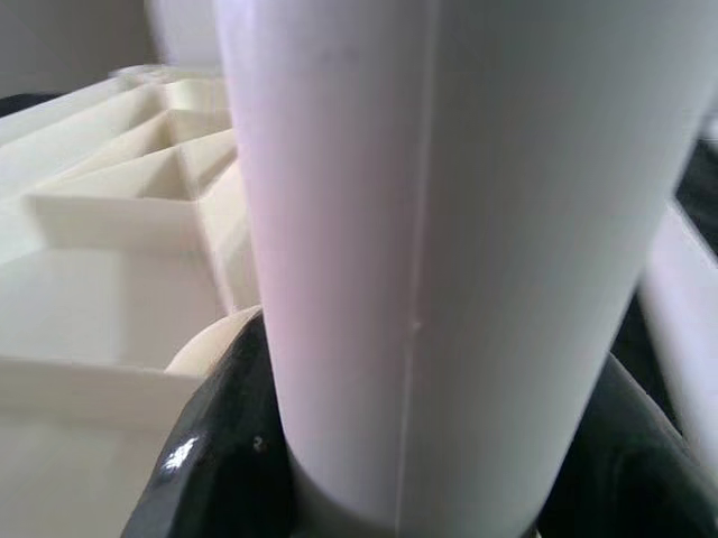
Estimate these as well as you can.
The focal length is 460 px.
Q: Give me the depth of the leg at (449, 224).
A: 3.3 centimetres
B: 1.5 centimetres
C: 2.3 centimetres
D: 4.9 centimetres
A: D
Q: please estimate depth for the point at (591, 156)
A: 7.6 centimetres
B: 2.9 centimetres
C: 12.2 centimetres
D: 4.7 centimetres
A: D
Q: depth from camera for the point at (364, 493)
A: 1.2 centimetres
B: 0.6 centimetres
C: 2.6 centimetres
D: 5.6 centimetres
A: D
